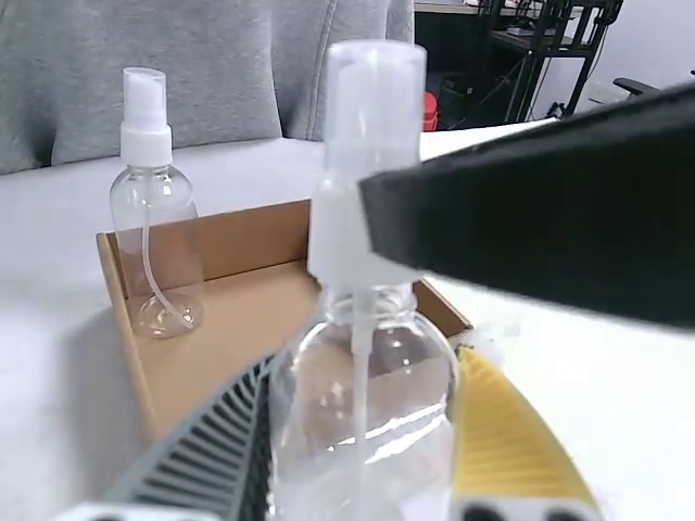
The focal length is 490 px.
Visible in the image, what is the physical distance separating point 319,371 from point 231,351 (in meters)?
0.198

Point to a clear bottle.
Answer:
[364, 423]

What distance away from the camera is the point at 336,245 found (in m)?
0.089

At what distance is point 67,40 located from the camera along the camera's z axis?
1.176 ft

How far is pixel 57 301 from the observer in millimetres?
299

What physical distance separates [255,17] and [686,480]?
43.5cm

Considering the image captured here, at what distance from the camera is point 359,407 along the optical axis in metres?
0.093

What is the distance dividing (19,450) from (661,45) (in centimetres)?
199.8

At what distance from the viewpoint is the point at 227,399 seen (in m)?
0.096

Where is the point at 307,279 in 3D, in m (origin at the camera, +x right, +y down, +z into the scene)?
(-0.029, 0.013, 0.342)

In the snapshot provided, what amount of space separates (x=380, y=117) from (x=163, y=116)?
0.174 metres

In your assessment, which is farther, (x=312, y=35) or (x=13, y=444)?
(x=312, y=35)

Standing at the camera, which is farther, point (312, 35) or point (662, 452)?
point (312, 35)

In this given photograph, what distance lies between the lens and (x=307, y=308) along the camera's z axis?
31.7cm

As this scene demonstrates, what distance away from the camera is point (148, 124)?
0.219 metres

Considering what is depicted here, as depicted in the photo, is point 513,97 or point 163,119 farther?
point 513,97

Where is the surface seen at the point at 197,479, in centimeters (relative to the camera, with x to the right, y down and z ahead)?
(-2.5, 3.5, 8.0)

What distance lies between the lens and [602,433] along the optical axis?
266 mm
